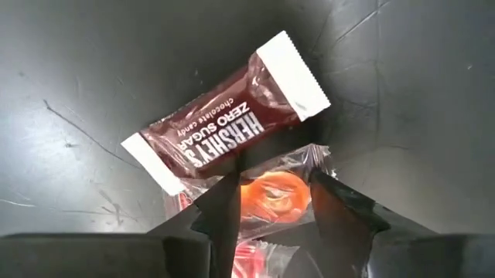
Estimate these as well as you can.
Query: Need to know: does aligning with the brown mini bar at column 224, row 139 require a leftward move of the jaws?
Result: yes
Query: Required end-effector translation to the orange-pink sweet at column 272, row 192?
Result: left 0.1 centimeters / down 0.3 centimeters / back 0.3 centimeters
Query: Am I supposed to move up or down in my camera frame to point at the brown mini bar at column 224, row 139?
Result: up
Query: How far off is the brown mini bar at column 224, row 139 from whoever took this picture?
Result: 9.8 centimeters
